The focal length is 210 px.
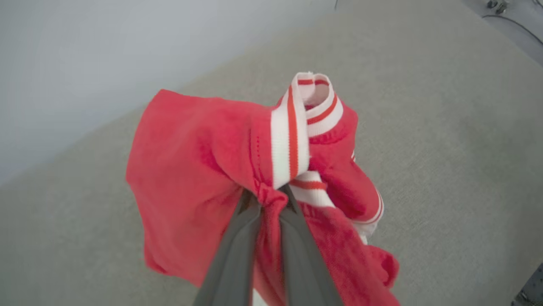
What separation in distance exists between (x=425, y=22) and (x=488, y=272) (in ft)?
1.43

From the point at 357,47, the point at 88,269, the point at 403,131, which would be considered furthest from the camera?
the point at 357,47

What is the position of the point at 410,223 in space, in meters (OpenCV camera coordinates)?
(0.167, 0.091, 0.246)

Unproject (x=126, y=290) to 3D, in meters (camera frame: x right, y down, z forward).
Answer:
(-0.157, 0.155, 0.218)

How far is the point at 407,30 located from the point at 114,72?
0.56 meters

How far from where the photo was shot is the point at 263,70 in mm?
349

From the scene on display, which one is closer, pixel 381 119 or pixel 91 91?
pixel 381 119

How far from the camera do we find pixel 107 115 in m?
0.44

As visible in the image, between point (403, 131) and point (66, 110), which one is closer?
point (403, 131)

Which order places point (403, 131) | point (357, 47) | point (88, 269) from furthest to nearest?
1. point (357, 47)
2. point (403, 131)
3. point (88, 269)

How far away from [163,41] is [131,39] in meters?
0.05

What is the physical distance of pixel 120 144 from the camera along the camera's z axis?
0.30m

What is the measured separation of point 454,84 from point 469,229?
0.23 m

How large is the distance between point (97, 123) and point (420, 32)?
2.236 feet

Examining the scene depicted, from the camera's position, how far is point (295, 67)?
347 millimetres

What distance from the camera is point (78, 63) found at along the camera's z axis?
33.4cm

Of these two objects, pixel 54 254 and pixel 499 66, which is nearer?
pixel 54 254

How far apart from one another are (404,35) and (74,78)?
0.60 meters

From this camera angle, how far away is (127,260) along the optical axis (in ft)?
0.76

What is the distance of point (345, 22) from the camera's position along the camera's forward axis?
15.82 inches

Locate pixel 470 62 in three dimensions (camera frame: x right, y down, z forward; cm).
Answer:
(35.0, -14.9, 35.1)

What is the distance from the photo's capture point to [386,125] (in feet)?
0.96

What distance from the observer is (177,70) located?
17.98 inches
